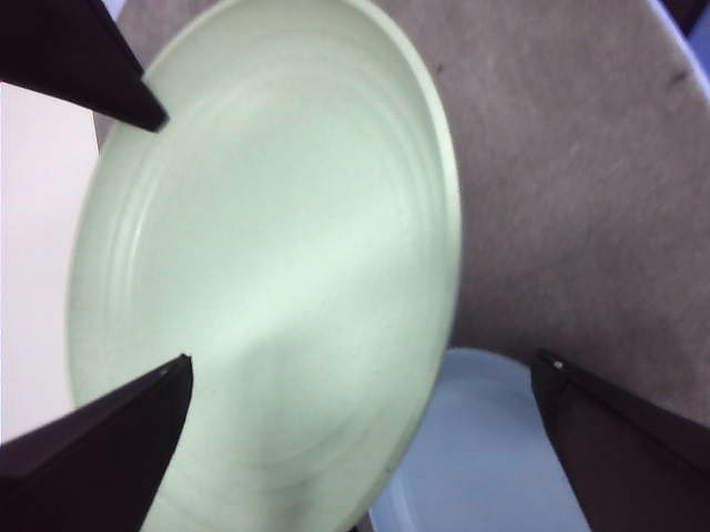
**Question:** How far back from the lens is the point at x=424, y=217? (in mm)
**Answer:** Estimated at 134 mm.

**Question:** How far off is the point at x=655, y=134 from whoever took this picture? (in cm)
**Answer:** Approximately 27.0 cm.

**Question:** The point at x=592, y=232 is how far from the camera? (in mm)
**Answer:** 293 mm, roughly.

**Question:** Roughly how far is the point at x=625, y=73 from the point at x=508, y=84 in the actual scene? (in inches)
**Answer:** I get 2.8 in.

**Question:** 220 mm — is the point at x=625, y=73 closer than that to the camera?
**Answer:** no

